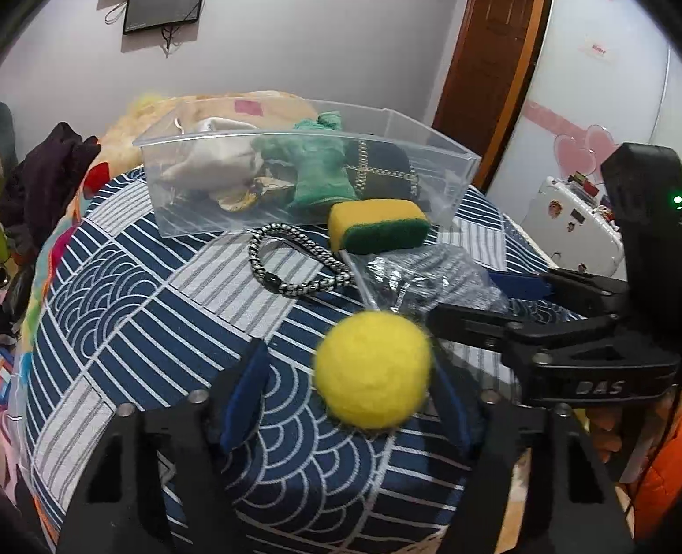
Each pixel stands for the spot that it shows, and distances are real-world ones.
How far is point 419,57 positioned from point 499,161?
1.200 m

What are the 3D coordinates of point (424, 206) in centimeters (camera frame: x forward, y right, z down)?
(21.9, 7.2, -6.1)

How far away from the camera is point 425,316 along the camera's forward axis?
133mm

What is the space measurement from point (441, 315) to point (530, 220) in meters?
0.838

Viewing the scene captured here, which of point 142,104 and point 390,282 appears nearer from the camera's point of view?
point 390,282

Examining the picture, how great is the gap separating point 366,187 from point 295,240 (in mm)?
63

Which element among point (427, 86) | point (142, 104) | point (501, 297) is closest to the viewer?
point (501, 297)

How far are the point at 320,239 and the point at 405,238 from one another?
2.34 inches

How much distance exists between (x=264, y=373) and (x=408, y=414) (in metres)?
0.061

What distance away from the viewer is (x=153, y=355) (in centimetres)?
10.8

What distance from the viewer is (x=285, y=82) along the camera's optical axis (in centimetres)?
126.6

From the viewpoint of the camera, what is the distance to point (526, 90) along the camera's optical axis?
81.2 cm

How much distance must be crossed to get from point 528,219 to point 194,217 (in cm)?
91.1

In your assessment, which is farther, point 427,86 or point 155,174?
point 427,86

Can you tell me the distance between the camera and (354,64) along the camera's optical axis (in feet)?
4.491

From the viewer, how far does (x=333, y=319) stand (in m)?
0.146

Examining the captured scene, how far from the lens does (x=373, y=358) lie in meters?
0.093

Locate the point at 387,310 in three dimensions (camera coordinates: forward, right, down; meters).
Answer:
(0.138, 0.024, 0.017)

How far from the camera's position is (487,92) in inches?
56.61

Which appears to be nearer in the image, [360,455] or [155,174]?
[360,455]

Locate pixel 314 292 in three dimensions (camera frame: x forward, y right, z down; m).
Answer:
(0.153, -0.015, 0.009)

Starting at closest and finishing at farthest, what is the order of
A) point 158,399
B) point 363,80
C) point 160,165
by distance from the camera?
point 158,399, point 160,165, point 363,80

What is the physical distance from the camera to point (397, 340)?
9.7 cm
